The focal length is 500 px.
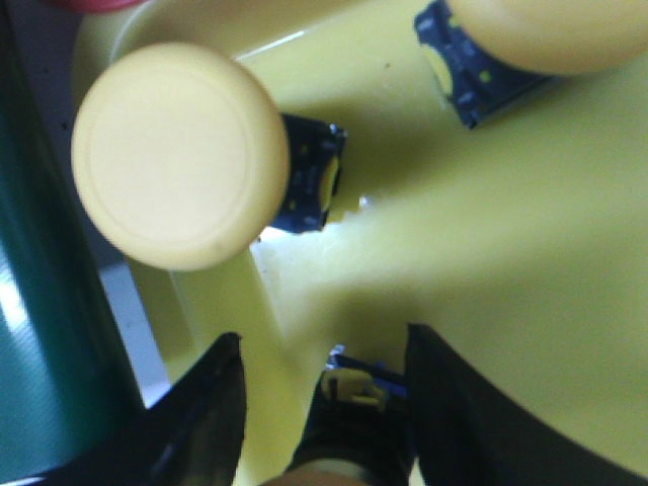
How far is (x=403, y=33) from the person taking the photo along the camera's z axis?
0.15m

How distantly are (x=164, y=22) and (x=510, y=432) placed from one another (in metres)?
0.13

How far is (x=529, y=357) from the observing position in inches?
5.93

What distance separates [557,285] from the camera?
0.484 feet

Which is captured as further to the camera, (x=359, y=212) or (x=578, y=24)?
(x=359, y=212)

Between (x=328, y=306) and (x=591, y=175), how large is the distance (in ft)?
0.28

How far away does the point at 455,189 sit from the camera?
0.495ft

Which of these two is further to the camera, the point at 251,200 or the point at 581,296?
the point at 581,296

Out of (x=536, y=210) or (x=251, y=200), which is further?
(x=536, y=210)

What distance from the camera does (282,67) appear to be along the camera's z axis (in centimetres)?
15.7

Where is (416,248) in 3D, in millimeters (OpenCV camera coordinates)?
(30, 5, 154)

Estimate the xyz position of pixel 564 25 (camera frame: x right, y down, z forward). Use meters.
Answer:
(0.034, -0.029, 0.071)

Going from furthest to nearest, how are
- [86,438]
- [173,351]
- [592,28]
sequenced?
1. [173,351]
2. [86,438]
3. [592,28]

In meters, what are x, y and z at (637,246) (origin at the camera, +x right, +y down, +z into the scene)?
(0.090, 0.004, 0.143)

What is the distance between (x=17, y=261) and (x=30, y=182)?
1.7cm

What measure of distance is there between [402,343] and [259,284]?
0.162 feet

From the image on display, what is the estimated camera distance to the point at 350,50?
0.15 m

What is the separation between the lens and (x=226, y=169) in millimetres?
82

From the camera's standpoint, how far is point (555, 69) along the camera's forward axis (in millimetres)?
74

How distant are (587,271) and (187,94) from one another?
12.3 cm

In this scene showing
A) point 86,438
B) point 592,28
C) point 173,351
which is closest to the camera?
point 592,28

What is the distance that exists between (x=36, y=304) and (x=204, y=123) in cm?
5.4

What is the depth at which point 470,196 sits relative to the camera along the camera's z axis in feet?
0.49
